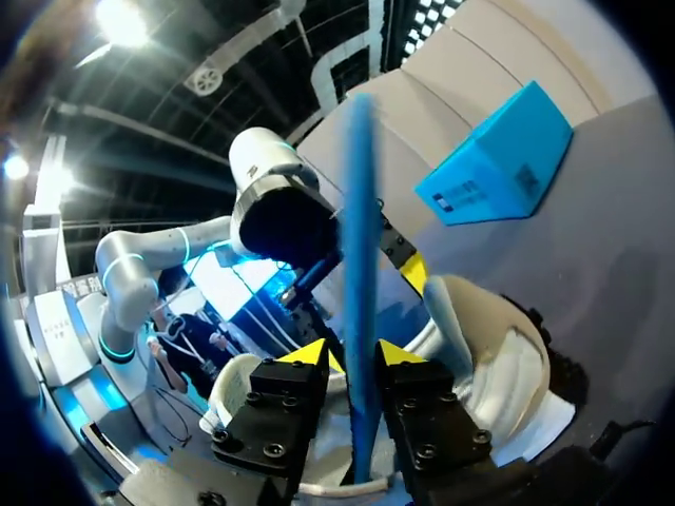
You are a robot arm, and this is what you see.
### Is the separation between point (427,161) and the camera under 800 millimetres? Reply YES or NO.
NO

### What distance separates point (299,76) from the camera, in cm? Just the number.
354.8

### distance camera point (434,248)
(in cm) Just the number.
55.0

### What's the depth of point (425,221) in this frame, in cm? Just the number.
174.4

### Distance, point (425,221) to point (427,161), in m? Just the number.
0.498

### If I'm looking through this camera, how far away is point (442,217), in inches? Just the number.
22.5

